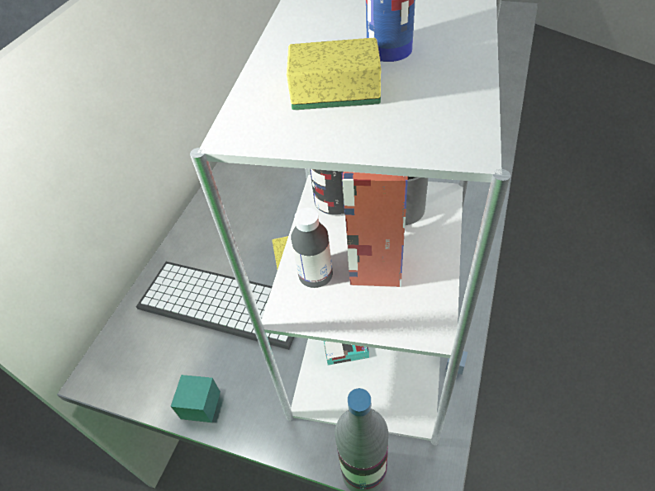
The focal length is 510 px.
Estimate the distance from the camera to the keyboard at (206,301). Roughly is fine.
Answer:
43 inches.
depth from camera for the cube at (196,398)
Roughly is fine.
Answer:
35 inches.
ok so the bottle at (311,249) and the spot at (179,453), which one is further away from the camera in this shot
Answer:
The spot at (179,453).
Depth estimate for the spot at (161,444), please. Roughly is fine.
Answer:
59 inches.
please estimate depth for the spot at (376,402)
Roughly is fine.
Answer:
36 inches.
